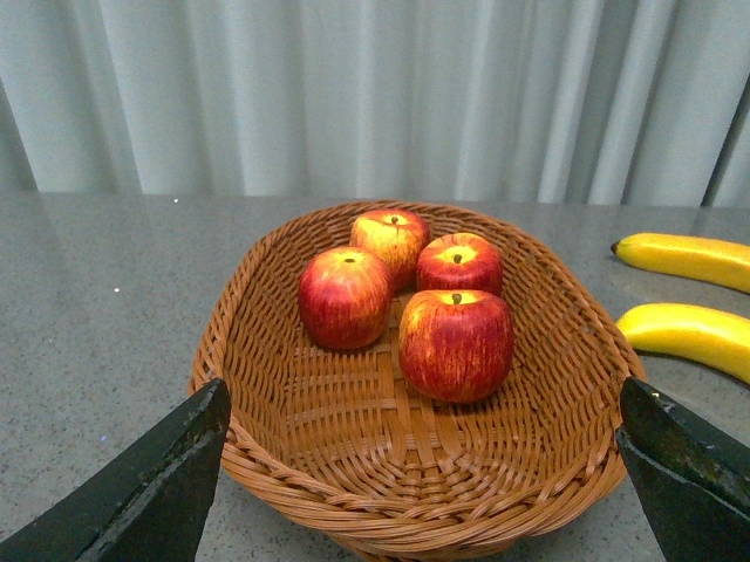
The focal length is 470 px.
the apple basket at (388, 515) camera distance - 17 cm
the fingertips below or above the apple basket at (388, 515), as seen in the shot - above
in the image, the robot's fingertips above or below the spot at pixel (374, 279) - below
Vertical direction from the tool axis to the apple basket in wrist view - down
